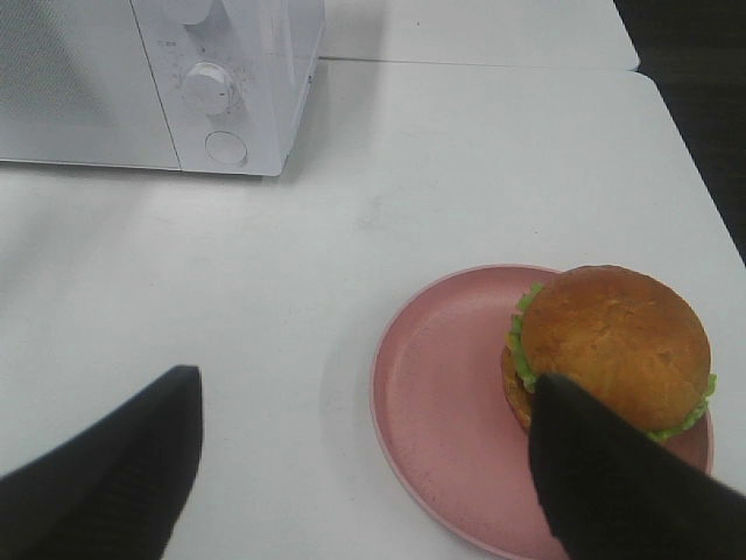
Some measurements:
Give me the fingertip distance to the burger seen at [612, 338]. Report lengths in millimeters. 201 millimeters
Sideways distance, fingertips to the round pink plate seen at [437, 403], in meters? right: 0.047 meters
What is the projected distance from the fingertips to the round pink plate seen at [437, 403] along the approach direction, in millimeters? 219 millimeters
